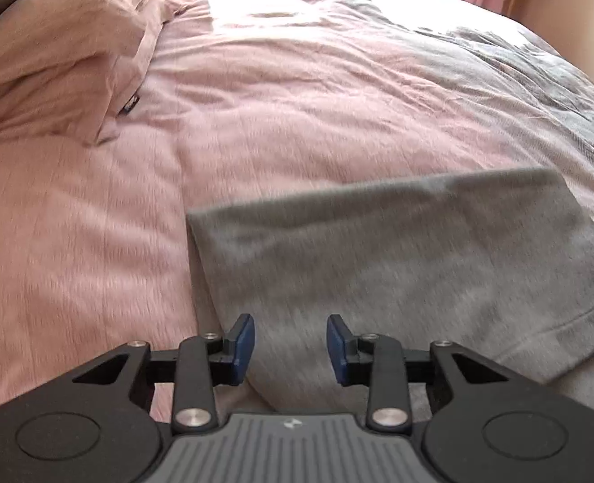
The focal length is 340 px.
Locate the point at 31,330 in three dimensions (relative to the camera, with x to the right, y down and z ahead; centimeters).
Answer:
(-20.0, 6.8, 18.5)

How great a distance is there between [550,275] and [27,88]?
0.625 metres

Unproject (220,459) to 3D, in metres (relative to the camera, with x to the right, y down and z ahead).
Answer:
(-0.013, 0.038, 0.048)

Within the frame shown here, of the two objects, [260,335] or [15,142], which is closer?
[260,335]

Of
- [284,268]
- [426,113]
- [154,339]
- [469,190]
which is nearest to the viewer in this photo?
[154,339]

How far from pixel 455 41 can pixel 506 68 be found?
5.64 inches

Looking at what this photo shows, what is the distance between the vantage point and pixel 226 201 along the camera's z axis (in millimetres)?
273

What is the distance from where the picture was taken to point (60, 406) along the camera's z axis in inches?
2.05

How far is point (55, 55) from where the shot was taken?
267 mm

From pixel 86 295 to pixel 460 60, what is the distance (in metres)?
0.661

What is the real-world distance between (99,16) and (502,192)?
1.568 feet

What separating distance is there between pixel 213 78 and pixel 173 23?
299 mm

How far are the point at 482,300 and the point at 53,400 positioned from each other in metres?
0.273

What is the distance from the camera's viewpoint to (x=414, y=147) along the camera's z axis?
31.8 cm

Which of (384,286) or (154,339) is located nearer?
(154,339)

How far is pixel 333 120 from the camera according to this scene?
338 mm

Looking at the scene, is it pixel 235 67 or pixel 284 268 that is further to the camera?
pixel 235 67

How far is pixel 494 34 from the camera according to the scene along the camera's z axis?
687mm

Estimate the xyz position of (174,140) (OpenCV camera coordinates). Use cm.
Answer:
(-12.9, -10.7, 32.5)

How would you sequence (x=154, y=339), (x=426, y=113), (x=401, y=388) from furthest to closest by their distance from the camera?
(x=426, y=113)
(x=154, y=339)
(x=401, y=388)

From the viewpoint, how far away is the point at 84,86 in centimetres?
29.9

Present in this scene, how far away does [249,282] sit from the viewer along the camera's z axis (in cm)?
23.0

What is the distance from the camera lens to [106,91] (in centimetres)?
30.9
